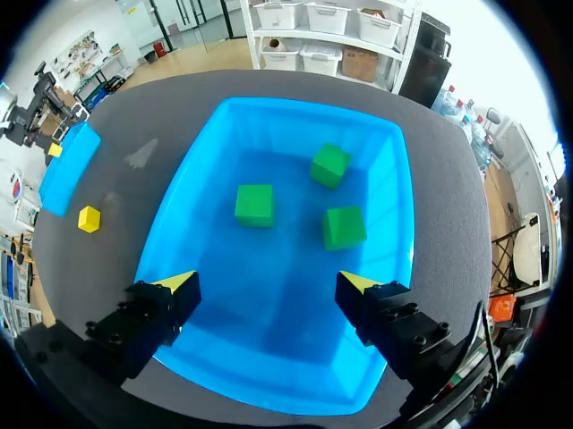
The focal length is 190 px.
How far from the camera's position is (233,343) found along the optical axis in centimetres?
13.8

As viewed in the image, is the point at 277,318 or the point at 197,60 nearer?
the point at 277,318

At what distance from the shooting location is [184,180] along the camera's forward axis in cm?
13.8

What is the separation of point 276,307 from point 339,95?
0.308 m

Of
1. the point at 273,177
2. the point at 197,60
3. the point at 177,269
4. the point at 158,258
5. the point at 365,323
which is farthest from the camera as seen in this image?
the point at 197,60

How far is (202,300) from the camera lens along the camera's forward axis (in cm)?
15.6

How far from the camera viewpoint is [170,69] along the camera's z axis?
1.904 m

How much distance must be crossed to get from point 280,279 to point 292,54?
1440 millimetres

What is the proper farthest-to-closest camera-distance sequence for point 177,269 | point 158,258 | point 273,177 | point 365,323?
point 273,177 > point 177,269 > point 158,258 > point 365,323

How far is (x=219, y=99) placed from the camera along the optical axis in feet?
0.900

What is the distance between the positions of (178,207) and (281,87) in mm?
260

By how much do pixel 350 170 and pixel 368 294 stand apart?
0.151m

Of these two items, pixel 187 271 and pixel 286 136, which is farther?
pixel 286 136

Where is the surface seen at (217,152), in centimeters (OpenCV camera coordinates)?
(-5.6, -5.4, 17.0)

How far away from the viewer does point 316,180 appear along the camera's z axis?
0.610 feet

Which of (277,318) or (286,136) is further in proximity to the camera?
(286,136)

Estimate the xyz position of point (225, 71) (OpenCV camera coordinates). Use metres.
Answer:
(-0.108, -0.296, 0.320)

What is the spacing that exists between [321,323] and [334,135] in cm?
17.1

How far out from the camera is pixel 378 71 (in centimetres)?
109.1

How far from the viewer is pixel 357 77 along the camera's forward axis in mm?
1117

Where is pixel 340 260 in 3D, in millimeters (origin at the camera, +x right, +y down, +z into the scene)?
(59, 47, 160)

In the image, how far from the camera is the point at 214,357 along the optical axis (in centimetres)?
13.1

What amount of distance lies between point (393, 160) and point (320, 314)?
0.144 meters
